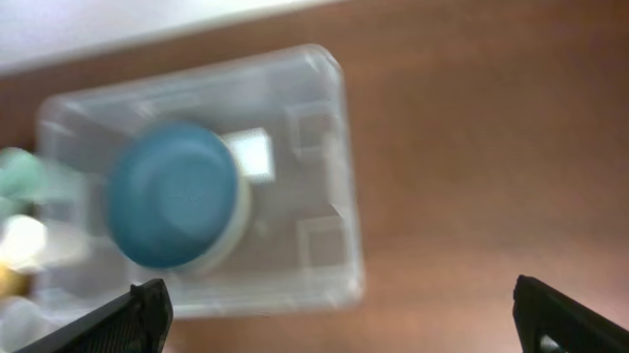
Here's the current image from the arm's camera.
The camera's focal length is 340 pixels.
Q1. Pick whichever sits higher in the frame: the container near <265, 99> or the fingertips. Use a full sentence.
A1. The container near <265, 99> is higher in the frame.

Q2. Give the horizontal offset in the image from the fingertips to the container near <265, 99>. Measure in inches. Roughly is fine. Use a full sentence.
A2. Centering the tool tip on the container near <265, 99> calls for a sideways translation of 4 inches left.

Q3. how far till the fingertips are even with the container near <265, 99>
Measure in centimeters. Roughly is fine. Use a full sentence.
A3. Along the gripper's pointing direction, the container near <265, 99> lies ahead of the fingertips by 41 centimeters.

